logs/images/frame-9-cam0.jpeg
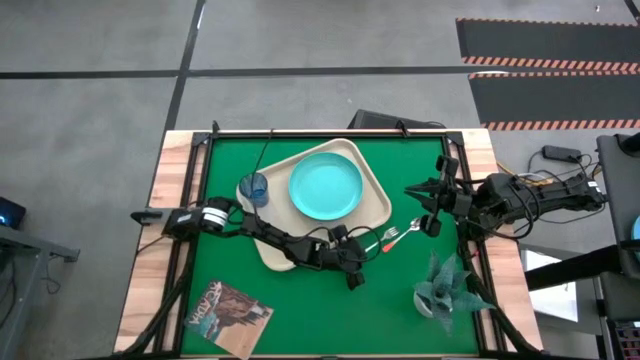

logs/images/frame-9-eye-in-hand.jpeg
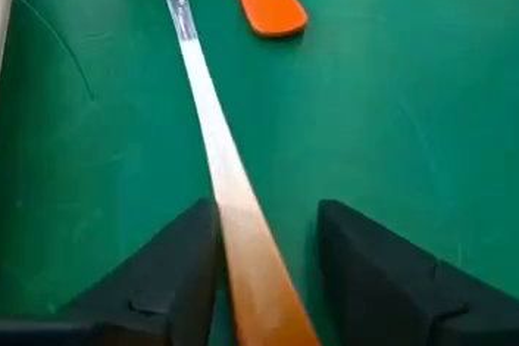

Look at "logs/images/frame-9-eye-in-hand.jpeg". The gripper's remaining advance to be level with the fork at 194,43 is 47 millimeters.
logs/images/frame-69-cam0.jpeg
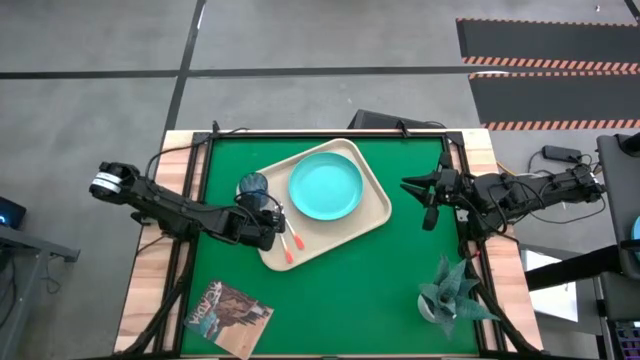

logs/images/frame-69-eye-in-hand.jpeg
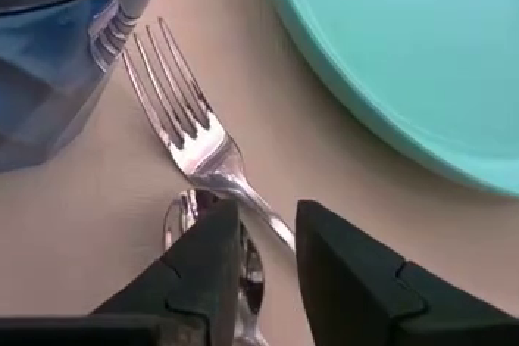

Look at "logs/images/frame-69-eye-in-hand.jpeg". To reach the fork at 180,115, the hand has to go left.
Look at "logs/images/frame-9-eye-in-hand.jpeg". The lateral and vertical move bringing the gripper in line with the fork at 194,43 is 20 millimeters left and 32 millimeters up.
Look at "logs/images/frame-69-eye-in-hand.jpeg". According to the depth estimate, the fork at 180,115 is 185 millimeters from the camera.
